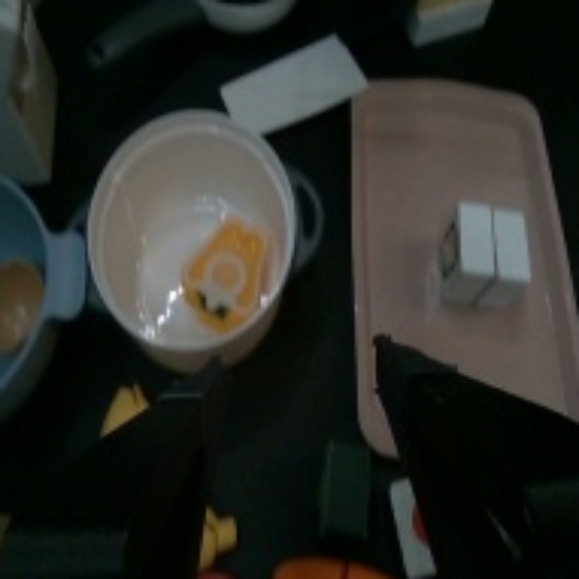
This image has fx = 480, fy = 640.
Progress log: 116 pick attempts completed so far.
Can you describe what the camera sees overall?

A dark surface is seen from above, with a pale pot that has an orange and white item inside it and a pink tray carrying white blocks. Part of a blue container with a brownish round item in it shows at the left, and other small objects are scattered around. The dark jaws of a gripper reach in from the bottom of the dim, slightly blurry picture.

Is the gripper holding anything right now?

No, the gripper's jaws are open and don't appear to be holding anything.

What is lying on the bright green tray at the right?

The tray at the right is pink, not green, and it has white blocks on it.

Compute the depth of the spot at (292,86) in camera coordinates. Answer in centimeters.

Around 39.3 cm

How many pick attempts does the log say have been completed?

116 pick attempts

